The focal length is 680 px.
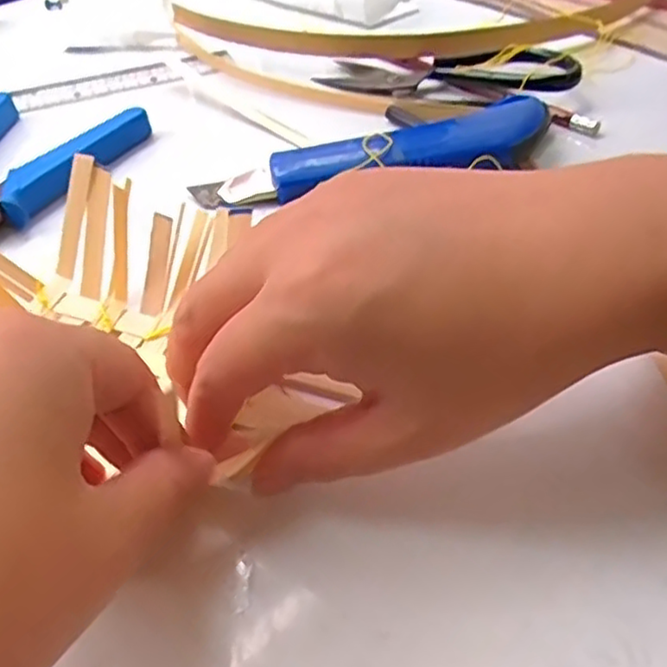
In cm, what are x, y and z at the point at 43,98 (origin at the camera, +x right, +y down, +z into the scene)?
(-18.2, -14.7, 42.8)

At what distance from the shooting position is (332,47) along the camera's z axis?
43.5 centimetres

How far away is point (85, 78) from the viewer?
445mm

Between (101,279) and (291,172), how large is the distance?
102 millimetres

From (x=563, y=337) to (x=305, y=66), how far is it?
1.087 ft

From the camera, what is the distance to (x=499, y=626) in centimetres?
18.3

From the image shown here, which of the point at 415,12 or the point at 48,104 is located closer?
the point at 48,104

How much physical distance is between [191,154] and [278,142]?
0.167 ft

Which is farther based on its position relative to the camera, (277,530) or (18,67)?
(18,67)

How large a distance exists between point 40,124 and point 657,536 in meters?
0.38

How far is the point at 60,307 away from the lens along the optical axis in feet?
0.92

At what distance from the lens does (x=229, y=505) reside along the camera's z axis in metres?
0.21

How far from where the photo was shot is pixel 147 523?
15.2cm

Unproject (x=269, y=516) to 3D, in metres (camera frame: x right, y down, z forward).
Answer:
(-0.020, 0.057, 0.212)

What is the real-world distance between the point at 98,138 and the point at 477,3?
0.970 feet

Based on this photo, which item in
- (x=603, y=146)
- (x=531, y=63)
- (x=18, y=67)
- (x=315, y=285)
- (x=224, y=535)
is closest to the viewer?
(x=315, y=285)

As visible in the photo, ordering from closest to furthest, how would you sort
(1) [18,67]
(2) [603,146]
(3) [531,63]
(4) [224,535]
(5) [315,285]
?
(5) [315,285], (4) [224,535], (2) [603,146], (3) [531,63], (1) [18,67]

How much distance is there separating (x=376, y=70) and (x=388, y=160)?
0.13 meters

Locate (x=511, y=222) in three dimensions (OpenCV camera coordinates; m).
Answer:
(0.044, -0.028, 0.170)

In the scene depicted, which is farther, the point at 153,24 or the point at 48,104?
the point at 153,24

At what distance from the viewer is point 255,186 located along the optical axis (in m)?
0.33

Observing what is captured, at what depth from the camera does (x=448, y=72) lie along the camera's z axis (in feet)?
1.32

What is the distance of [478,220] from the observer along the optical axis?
0.17 meters
